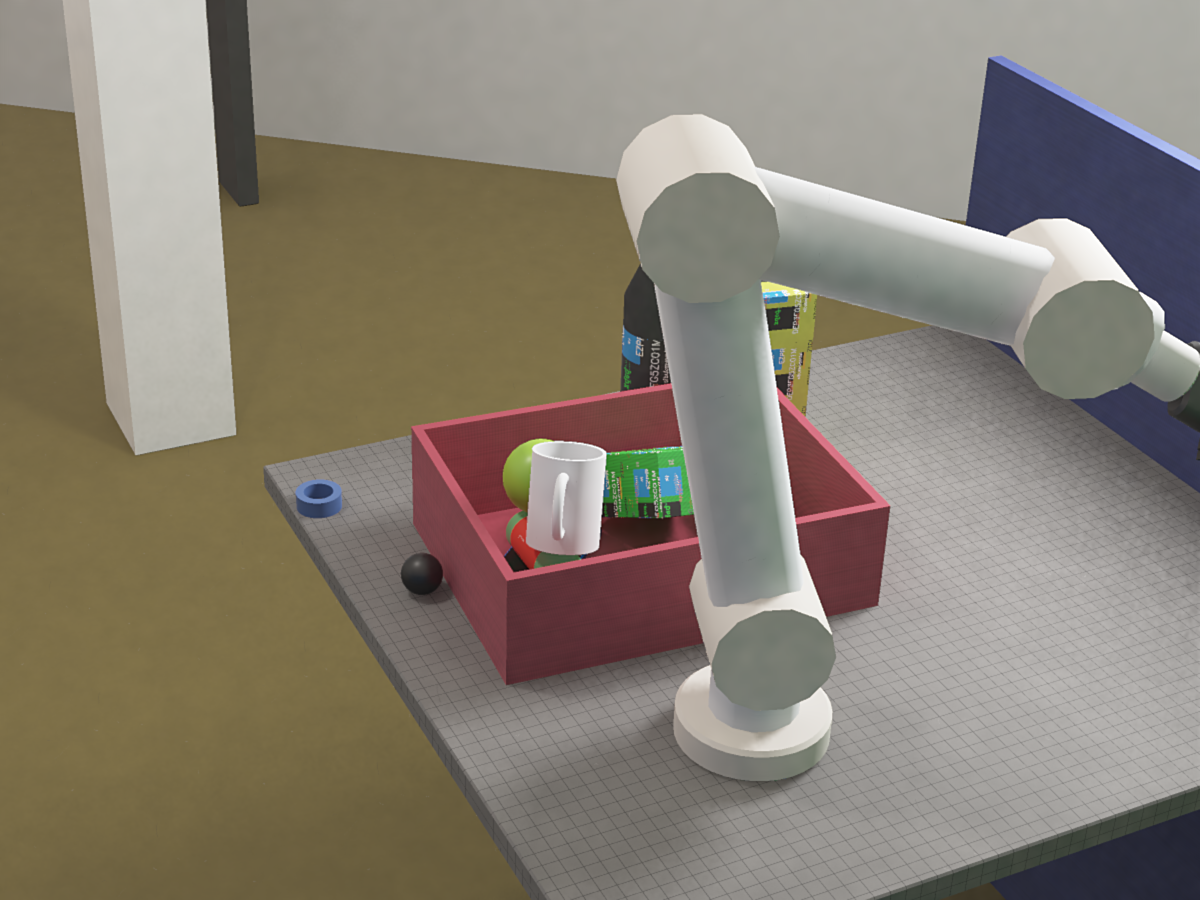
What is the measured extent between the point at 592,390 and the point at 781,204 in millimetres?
2469

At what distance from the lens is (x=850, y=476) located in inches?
78.83

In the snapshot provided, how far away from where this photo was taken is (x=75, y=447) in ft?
12.27

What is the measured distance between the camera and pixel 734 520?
1.66 m

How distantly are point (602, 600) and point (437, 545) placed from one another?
23.9 centimetres

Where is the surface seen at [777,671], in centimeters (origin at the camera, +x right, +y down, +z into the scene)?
(15.4, 19.2, 172.1)

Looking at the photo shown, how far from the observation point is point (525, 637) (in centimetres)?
186.2

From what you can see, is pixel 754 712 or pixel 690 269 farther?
pixel 754 712

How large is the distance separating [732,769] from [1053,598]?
46.0 centimetres

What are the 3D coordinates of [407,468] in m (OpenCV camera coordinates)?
(-0.215, 0.021, 2.218)

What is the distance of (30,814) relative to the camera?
2852mm

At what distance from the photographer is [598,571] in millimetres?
1856

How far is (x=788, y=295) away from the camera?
2.16 metres

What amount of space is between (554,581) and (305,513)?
39.6 centimetres

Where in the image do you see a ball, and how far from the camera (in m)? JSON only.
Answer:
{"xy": [421, 573], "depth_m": 1.979}

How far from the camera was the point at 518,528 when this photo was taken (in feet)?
6.63

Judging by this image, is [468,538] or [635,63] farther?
[635,63]

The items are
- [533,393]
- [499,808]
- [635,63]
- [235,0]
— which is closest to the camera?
[499,808]
